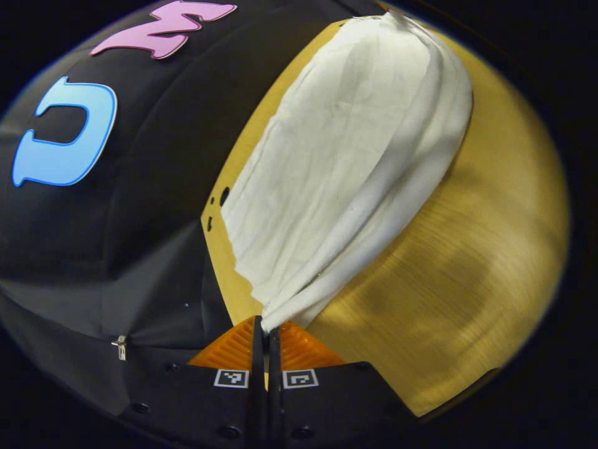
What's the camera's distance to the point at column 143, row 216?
16.8 inches

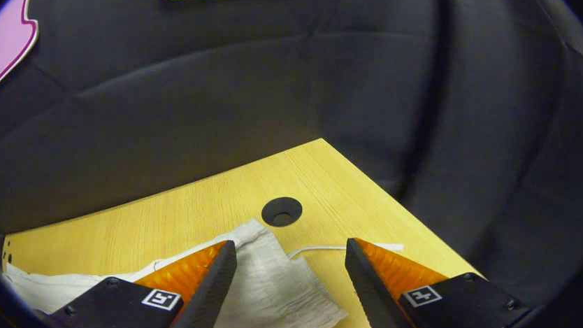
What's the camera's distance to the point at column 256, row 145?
17.6 inches

